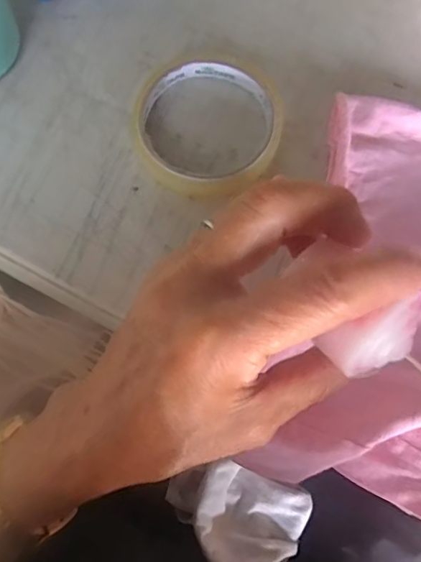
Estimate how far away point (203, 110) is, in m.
0.280
